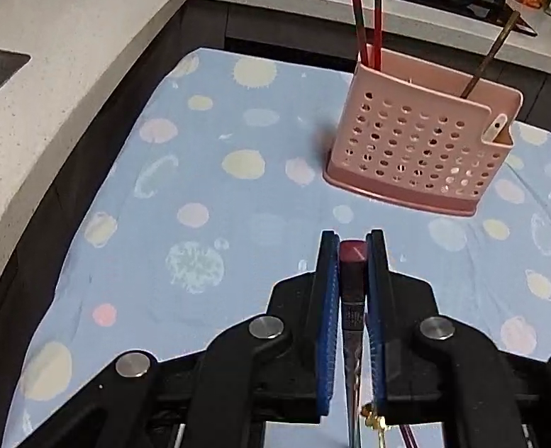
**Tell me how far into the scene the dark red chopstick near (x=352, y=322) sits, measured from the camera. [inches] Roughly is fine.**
approx. 5 in

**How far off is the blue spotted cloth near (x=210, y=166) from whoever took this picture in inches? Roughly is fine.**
approx. 18 in

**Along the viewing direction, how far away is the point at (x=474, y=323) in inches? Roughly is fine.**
approx. 15 in

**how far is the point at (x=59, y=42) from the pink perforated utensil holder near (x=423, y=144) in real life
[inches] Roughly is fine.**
approx. 18 in

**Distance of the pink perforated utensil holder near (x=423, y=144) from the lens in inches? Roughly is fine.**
approx. 16 in

